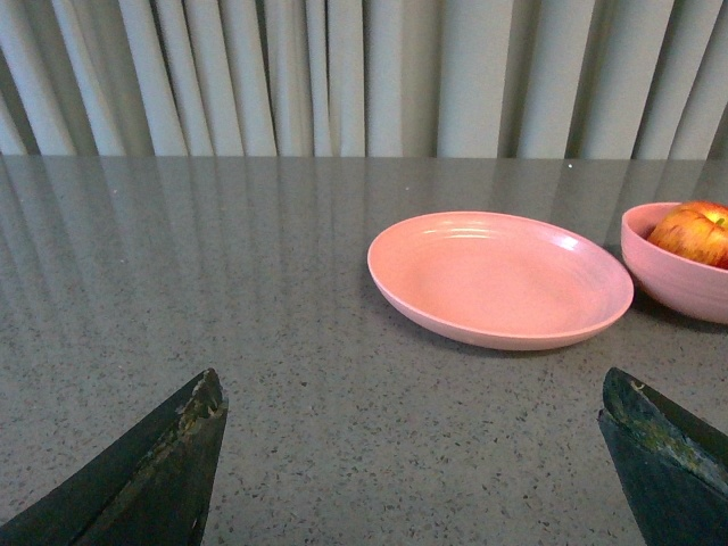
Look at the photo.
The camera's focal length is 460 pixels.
**Question:** How far in front of the end effector tip, along its axis, is the bowl at 691,287? Roughly is fine.
**Answer:** About 0.17 m.

**Question:** How far do I shift left or right to line up with the bowl at 691,287? Roughly is fine.
**Answer:** Right: 0.21 m.

**Question:** Is the apple at 694,230 at a distance of less than 0.61 m from the tips of the gripper fingers?
**Answer:** Yes.

**Question:** Must the end effector translate rightward to align with the plate at 489,279?
**Answer:** Yes.

**Question:** From the fingertips, how far forward (along the gripper axis) is the plate at 489,279? Roughly is fine.
**Answer:** About 0.24 m.

